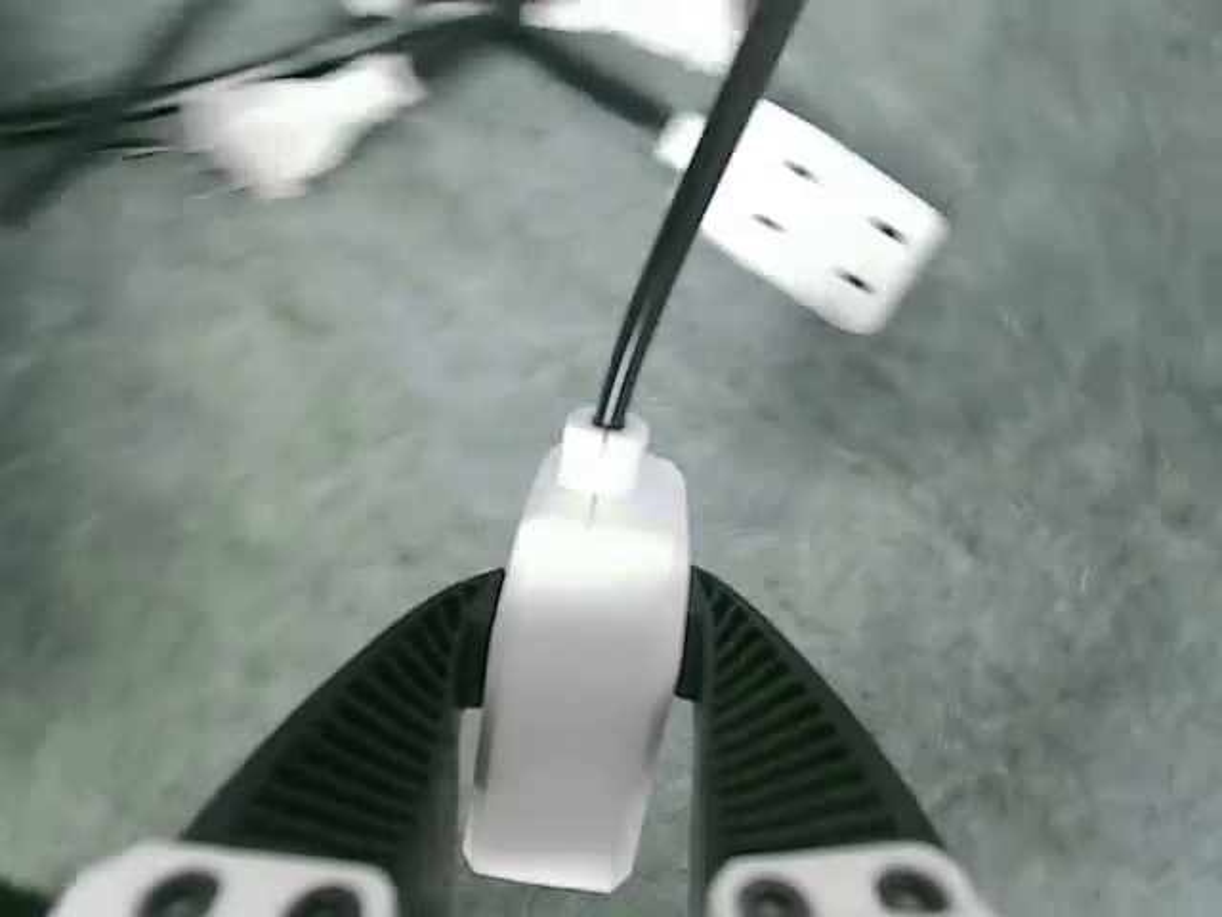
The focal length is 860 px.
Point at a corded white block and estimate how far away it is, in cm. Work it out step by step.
Pixel: (583, 648)
Edge pixels: (491, 632), (681, 668)
Apparent size = √((681 − 491)² + (668 − 632)²) = 193 px
Real size ≈ 2.6 cm
Distance = focal length × real size / apparent size = 860 × 2.6 / 193 = 11.6 cm
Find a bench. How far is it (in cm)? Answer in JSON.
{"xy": [993, 572], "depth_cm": 22.4}
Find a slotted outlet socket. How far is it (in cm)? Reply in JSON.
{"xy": [812, 213], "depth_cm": 19.4}
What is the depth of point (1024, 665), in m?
0.232
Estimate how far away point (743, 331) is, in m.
0.203
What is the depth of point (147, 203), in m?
0.190
